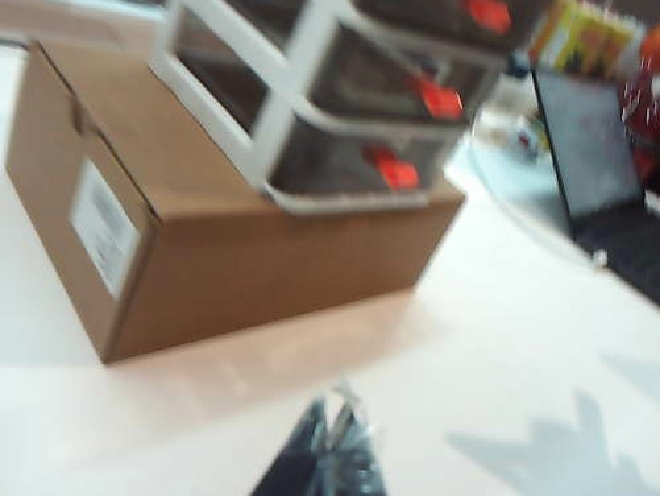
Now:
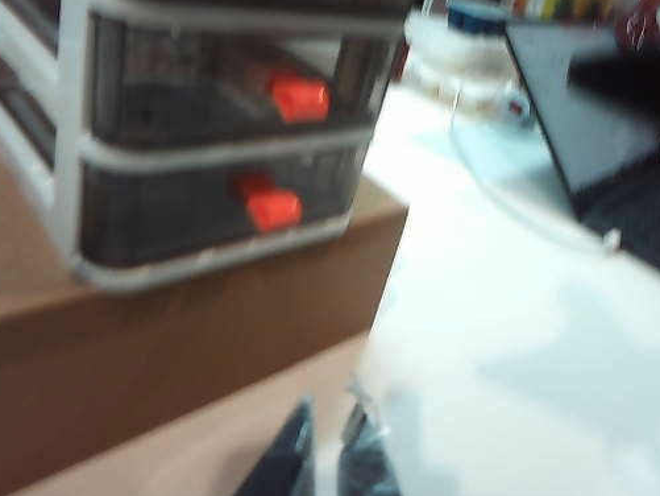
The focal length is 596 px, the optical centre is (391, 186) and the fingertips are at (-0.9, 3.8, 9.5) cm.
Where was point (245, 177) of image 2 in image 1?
[377, 149]
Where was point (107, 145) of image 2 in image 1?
[315, 107]
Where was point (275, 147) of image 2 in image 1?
[410, 130]
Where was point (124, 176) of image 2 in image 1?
[322, 130]
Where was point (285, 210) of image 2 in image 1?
[408, 176]
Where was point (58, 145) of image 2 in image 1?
[269, 101]
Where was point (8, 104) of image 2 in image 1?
[190, 68]
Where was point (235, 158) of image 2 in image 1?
[387, 133]
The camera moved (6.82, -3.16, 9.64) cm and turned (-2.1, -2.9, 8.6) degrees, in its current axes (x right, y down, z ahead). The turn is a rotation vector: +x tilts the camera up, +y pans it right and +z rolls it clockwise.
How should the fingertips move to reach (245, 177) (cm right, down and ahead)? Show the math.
Same point in image 1: (377, 149)
Lens distortion: small
Without the rotation = (377, 149) rotated by (2.1, 2.9, -8.6) degrees = (400, 127)
Disparity in x = 400 − 245 = 155 px
Pixels from centre = 400 − 391 = 9 px
Depth = (focal length × move right − pixels from centre × move ahead) / disparity = (596 × 6.82 − 9 × 9.64) / 155 = (4064.72 − 86.76) / 155 = 3977.96 / 155 = 25.7 cm
Right of the camera = (x − centre x) × depth / focal length = (245 − 391) × 25.7 / 596 = -6.3 cm
Down from the camera = (y − centre y) × depth / focal length = (177 − 186) × 25.7 / 596 = -0.4 cm
From the fingertips = (right, down, depth) − fingertips = (-6.3, -0.4, 25.7) − (-0.9, 3.8, 9.5) = (-5.4, -4.2, 16.2) cm
Between the fingers? no
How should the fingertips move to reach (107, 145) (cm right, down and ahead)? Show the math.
Same point in image 1: (315, 107)
Lens distortion: small
Without the rotation = (315, 107) rotated by (2.1, 2.9, -8.6) degrees = (332, 95)
Disparity in x = 332 − 107 = 225 px
Pixels from centre = 332 − 391 = -59 px
Depth = (focal length × move right − pixels from centre × move ahead) / disparity = (596 × 6.82 − (-59) × 9.64) / 225 = (4064.72 − (-568.76)) / 225 = 4633.48 / 225 = 20.6 cm
Right of the camera = (x − centre x) × depth / focal length = (107 − 391) × 20.6 / 596 = -9.8 cm
Down from the camera = (y − centre y) × depth / focal length = (145 − 186) × 20.6 / 596 = -1.4 cm
From the fingertips = (right, down, depth) − fingertips = (-9.8, -1.4, 20.6) − (-0.9, 3.8, 9.5) = (-8.9, -5.2, 11.1) cm
Between the fingers? no
